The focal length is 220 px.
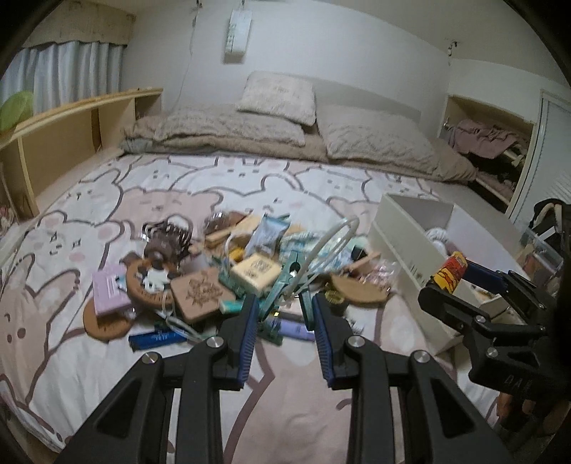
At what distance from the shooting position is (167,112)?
0.994m

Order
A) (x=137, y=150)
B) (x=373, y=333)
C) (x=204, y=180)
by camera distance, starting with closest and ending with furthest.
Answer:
(x=373, y=333)
(x=204, y=180)
(x=137, y=150)

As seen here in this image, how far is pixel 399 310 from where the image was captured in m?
0.314

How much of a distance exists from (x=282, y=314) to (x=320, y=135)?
0.991m

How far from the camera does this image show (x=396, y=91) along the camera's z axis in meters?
1.040

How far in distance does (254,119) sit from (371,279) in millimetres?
865

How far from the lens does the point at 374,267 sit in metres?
0.349

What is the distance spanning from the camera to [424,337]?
10.52 inches

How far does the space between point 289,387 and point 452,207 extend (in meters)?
0.573

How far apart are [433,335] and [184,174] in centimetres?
77.2

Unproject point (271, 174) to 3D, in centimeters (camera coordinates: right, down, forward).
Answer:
(-4.2, -23.5, 70.6)

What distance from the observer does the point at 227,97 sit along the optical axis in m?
1.048

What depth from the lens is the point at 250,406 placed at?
0.618 ft

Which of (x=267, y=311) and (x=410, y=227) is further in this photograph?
(x=410, y=227)

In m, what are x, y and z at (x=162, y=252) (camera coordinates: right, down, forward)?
(-0.188, 0.011, 0.304)

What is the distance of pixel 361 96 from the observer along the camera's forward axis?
1.079 meters

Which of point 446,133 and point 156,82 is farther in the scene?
point 446,133

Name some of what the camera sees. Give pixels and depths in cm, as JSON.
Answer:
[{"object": "teal clip", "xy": [286, 282], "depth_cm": 13.2}]
